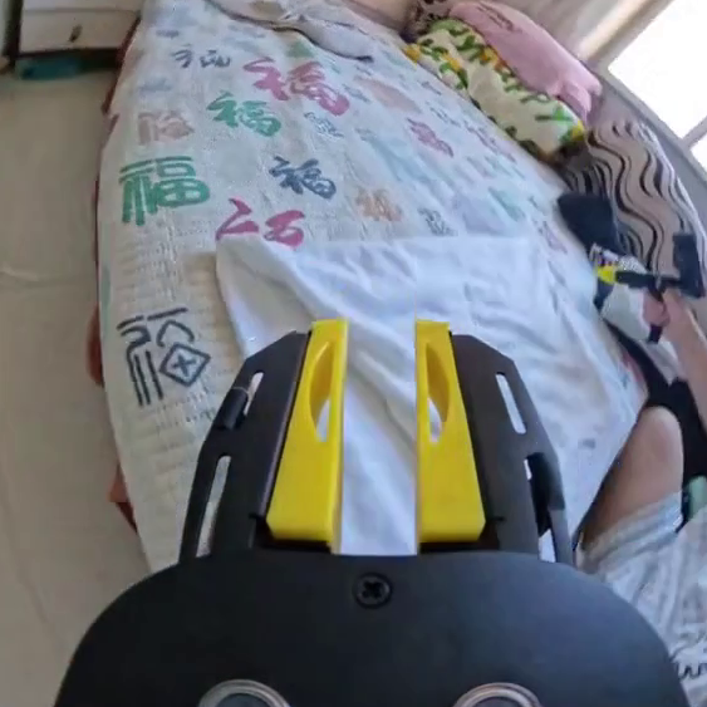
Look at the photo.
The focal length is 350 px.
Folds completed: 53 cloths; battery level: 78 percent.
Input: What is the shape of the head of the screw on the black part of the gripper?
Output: The head of the screw is round.
Input: Can you tell me which is farther away, point 566,146 or point 602,308?
Output: Point 566,146
Input: Please report the distance between the lens and point 389,1. [centimeters]
Output: 145.2cm
Input: Now determine: point 197,58 or point 639,48, which is farther from the camera?
Output: Point 639,48
Input: Verify: the bed at 278,126 has smaller depth from the camera than point 613,234. Answer yes or no.
Output: Yes
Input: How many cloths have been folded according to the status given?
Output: According to the status, 53 cloths have been folded.
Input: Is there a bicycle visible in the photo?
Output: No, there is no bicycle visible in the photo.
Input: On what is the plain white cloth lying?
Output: On the bed.
